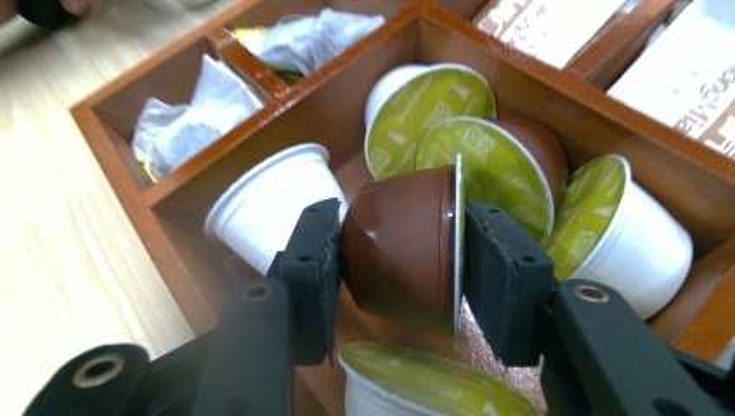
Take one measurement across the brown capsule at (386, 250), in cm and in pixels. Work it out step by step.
Physical span ~ 2.8 cm
Endpoints: (342, 250), (453, 250)
Apparent span = 453 - 342 = 111 px
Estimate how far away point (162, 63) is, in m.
0.155
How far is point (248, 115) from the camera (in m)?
0.142
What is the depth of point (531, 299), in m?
0.071
